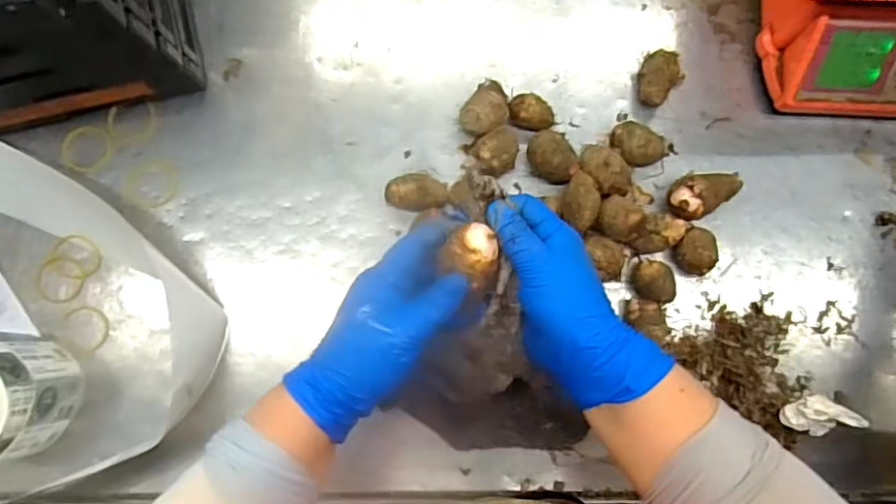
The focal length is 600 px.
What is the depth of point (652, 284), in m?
0.525
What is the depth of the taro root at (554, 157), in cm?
54.7
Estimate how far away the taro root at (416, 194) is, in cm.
54.0
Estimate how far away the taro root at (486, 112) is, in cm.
55.1
